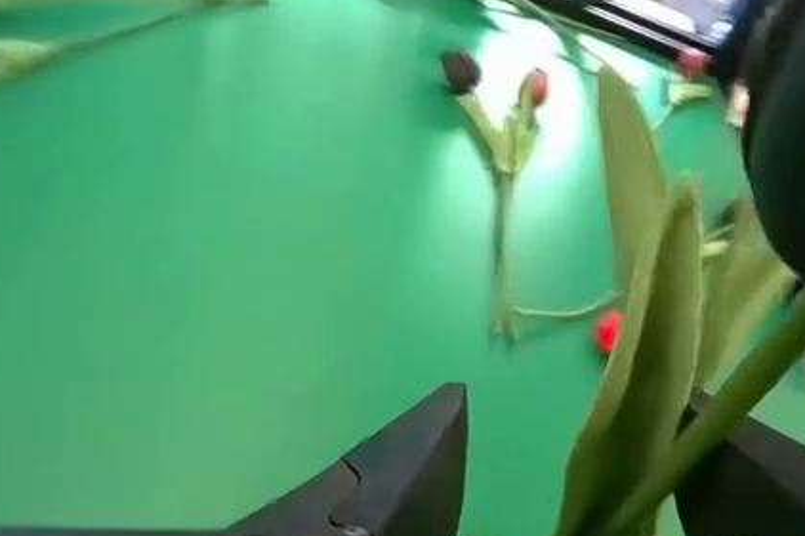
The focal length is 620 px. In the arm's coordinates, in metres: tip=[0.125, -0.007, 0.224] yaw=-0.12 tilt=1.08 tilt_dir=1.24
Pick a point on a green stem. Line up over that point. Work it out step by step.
Green stem: pixel (632, 510)
Going straight down, the gripper lands at: (553, 411)
Error right in the image ≈ 0.008 m
Error up in the image ≈ -0.020 m
Image right, in the arm's axes = (cos(yaw), sin(yaw)) = (cos(-0.12), sin(-0.12)) = (0.993, -0.120)
Image up, in the arm's axes = (-sin(yaw), cos(yaw)) = (0.120, 0.993)
Move = error right · image right + error up · image up = 0.008 · (0.993, -0.120) + (-0.020) · (0.120, 0.993) = (0.006, -0.021) m
Goal = tip + move = (0.125, -0.007) + (0.006, -0.021) = (0.131, -0.028) m
Length of the move = √(0.006² + (-0.021)²) = 0.022 m
Lined up to begin with (within 0.02 m)? 0.022 ≥ 0.02, so no
